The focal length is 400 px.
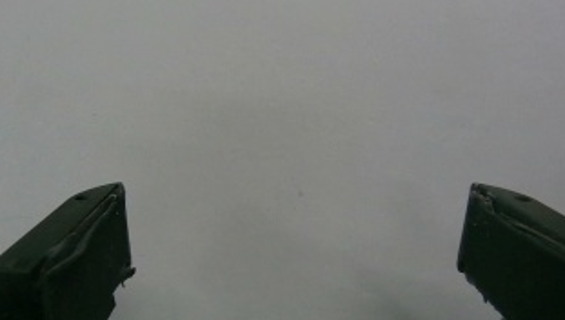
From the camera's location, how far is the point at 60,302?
0.061 m

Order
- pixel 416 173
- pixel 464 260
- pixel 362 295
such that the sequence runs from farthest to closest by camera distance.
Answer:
1. pixel 416 173
2. pixel 362 295
3. pixel 464 260

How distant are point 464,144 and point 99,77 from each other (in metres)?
0.150

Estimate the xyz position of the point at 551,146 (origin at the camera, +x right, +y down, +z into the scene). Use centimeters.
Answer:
(10.2, -0.5, 15.6)

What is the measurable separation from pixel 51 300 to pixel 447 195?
12.5 cm

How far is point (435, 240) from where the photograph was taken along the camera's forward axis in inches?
5.16

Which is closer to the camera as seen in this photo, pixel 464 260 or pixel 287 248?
pixel 464 260

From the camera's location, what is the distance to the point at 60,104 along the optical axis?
0.510ft

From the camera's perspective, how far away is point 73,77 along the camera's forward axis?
0.164 m

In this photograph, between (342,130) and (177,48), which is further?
(177,48)

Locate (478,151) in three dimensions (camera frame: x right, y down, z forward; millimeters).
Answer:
(73, -3, 152)

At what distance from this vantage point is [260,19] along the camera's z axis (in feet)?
0.622

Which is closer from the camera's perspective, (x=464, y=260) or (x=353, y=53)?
(x=464, y=260)

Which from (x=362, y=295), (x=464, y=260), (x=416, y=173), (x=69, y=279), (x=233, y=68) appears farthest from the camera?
(x=233, y=68)

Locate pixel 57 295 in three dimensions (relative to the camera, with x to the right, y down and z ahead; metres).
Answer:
(-0.036, 0.022, 0.060)

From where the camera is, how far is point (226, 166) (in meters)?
0.143

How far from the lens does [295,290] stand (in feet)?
0.393

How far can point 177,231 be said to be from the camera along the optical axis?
12.8 centimetres

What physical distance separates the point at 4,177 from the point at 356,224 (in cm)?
12.6

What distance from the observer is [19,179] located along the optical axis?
0.136m

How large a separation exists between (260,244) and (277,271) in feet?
0.034

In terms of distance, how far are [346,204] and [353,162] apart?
0.70 inches

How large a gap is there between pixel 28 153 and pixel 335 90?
4.80 inches
